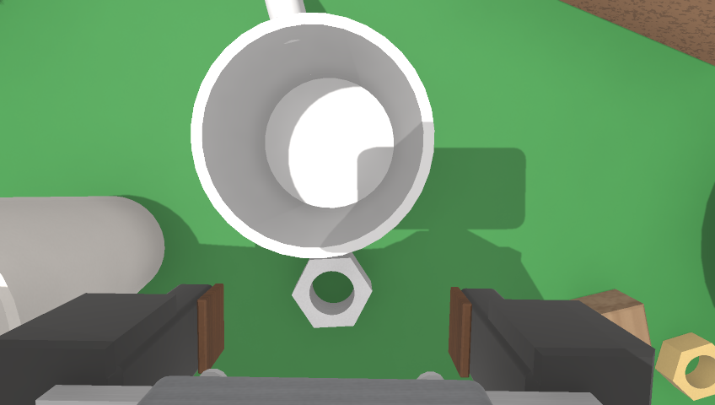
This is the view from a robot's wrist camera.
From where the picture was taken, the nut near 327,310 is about 221 mm away.
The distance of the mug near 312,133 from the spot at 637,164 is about 158 mm.
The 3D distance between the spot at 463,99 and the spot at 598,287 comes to 115 mm.
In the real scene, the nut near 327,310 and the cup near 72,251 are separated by 112 mm, point to point.
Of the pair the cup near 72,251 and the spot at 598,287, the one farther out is the spot at 598,287.
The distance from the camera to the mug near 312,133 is 218 mm.
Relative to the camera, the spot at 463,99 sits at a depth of 222 mm.
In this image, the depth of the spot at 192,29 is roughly 217 mm.
